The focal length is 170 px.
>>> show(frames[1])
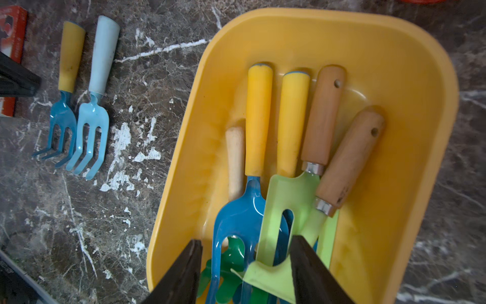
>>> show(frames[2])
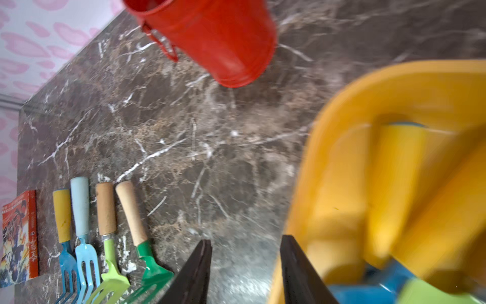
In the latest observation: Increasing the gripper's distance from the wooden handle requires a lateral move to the right.
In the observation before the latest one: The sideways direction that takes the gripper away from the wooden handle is left.
